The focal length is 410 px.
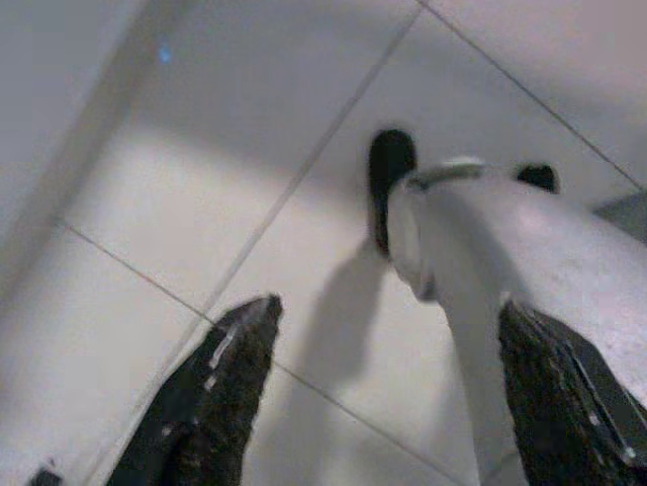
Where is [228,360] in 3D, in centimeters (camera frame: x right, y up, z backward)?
(-2.0, -2.5, -8.6)

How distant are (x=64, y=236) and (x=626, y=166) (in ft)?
2.931

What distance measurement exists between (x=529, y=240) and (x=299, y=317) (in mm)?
522

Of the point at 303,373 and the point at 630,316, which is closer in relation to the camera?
the point at 630,316

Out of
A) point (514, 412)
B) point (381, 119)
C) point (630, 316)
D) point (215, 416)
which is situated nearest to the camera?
point (215, 416)

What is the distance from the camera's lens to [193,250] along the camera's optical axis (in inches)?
25.45

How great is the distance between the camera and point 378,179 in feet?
1.962

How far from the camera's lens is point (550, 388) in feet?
0.269

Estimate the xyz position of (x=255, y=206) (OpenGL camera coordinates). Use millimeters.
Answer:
(-112, 56, -646)

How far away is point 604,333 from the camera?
0.395ft

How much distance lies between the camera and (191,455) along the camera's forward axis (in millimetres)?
71

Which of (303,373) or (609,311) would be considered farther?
(303,373)

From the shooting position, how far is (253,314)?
0.102 metres

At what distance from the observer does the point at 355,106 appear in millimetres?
629

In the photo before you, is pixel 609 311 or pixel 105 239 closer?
pixel 609 311

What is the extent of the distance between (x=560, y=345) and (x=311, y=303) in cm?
58.0

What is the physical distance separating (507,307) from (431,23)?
62.4 centimetres

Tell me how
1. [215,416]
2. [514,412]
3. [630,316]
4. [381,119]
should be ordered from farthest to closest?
[381,119], [630,316], [514,412], [215,416]

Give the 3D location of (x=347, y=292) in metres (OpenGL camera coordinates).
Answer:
(0.032, -0.079, -0.652)

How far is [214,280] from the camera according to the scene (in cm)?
64.8

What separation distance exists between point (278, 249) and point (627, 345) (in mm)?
556

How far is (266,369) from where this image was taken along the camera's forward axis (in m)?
0.111

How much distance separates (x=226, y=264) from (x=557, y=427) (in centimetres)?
60.4
